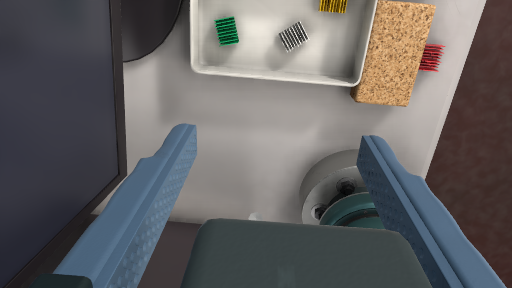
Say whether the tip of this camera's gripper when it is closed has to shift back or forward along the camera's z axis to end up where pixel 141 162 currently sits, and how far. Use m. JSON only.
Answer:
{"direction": "back", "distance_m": 0.041}

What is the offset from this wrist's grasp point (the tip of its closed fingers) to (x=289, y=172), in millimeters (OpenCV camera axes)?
(36, 39, 296)

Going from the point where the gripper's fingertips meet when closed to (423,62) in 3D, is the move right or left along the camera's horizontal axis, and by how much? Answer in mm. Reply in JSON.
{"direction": "right", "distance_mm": 183}

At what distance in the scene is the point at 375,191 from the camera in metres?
0.14

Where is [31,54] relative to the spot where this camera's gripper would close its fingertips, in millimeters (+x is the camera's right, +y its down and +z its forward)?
(-162, -61, 57)

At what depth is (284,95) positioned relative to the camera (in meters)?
0.42

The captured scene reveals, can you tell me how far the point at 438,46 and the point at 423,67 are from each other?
2.8 centimetres

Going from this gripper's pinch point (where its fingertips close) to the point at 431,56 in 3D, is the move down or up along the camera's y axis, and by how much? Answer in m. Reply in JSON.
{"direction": "up", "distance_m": 0.102}

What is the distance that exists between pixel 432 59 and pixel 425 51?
2.2 cm

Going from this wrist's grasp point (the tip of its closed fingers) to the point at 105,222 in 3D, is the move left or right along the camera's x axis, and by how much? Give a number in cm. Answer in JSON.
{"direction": "left", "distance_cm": 5.4}

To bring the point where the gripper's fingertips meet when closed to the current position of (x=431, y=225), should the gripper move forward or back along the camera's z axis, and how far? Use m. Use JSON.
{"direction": "back", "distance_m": 0.067}

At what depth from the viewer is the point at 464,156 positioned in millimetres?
1260

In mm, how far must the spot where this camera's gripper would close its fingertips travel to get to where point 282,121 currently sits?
267

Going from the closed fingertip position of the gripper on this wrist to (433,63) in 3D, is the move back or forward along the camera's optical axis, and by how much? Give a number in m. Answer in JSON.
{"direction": "forward", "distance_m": 0.217}

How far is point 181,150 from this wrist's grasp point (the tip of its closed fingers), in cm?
5.1

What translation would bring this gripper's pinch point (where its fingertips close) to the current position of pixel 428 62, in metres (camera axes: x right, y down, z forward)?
(0.190, -0.095, 0.220)

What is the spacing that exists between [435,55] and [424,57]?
0.01m

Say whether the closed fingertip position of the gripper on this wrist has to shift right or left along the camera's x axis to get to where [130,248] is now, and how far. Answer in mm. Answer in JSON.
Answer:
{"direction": "left", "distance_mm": 44}

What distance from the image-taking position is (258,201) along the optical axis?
488 millimetres

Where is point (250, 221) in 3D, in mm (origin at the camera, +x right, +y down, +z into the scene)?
(-1, 12, 50)
